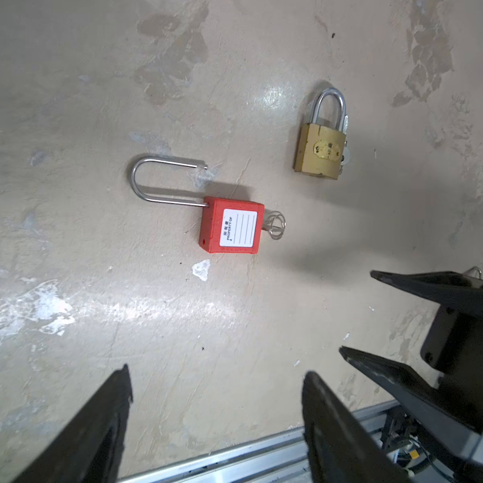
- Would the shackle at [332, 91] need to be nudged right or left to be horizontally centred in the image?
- Left
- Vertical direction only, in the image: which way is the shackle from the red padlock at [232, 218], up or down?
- Up
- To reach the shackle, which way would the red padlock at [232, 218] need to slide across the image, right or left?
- Right
